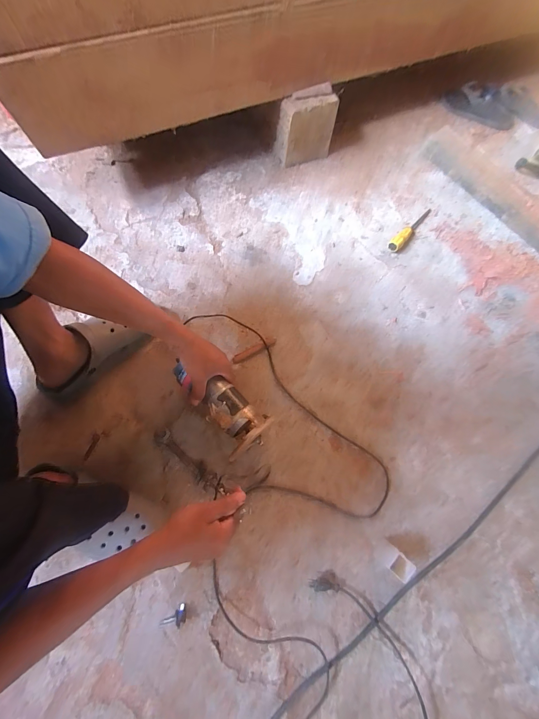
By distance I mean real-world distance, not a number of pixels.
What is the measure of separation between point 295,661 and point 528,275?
3.267 ft

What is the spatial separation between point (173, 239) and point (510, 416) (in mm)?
885

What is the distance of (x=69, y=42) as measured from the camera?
51.6cm

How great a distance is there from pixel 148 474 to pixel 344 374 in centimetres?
44.5

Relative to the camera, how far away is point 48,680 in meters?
0.439

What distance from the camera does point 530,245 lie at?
78.2cm

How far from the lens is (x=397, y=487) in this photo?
555 millimetres

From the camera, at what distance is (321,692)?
1.480ft

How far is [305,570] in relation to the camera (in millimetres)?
496

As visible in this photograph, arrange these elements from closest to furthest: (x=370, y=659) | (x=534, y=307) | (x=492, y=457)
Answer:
(x=370, y=659), (x=492, y=457), (x=534, y=307)

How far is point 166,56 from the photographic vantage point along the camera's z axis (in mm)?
583

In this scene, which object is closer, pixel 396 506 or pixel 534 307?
pixel 396 506

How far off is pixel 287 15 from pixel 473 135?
70.5 cm

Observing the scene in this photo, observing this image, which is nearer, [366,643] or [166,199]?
[366,643]

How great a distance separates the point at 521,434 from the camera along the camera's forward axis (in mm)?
590

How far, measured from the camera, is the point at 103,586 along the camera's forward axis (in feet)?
1.036

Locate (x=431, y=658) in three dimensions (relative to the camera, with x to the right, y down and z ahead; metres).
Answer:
(0.266, 0.489, 0.470)

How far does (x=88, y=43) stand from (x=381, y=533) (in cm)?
104.4

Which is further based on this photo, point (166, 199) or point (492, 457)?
point (166, 199)

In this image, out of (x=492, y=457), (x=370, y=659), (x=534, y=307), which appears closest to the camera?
(x=370, y=659)

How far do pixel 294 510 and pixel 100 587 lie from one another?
1.051ft

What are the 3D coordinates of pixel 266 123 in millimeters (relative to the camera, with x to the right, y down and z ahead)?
(-8, -714, 868)

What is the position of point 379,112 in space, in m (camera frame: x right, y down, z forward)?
(0.388, -0.867, 1.006)
